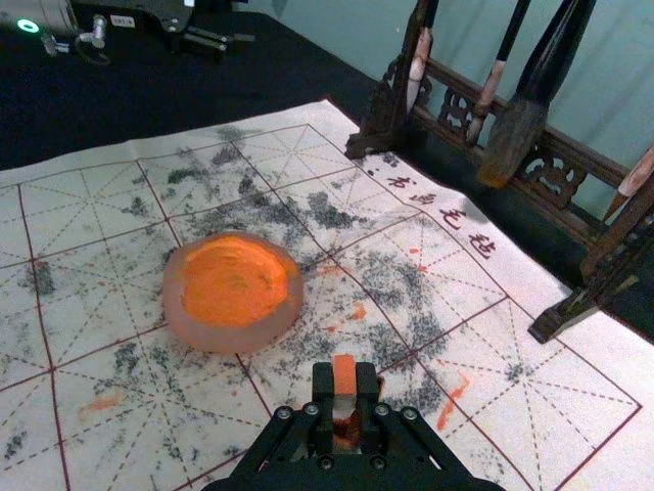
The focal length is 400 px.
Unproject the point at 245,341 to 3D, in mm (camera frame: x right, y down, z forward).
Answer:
(-49, 59, 249)

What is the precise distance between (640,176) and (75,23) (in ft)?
1.406

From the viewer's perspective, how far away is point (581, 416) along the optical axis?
0.778 ft

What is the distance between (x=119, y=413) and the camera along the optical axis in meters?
0.219

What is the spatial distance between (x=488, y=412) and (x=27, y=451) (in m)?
0.250

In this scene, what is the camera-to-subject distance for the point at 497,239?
343 millimetres

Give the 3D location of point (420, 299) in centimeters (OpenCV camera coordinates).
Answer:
(6.9, 3.9, 29.1)

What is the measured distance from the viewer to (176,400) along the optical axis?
0.746 feet

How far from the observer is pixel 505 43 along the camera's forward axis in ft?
0.905

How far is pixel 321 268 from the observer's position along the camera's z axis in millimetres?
309

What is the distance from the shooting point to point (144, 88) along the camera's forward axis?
0.508 metres

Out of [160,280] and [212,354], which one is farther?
[160,280]

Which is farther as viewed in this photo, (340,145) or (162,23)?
(340,145)

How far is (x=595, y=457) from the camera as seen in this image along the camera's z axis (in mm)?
221

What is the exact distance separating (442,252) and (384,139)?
0.162 m

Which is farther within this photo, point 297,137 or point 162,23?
point 297,137

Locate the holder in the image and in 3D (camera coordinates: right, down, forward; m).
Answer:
[564, 314], at (0.159, 0.046, 0.265)

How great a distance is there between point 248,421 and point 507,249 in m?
0.246
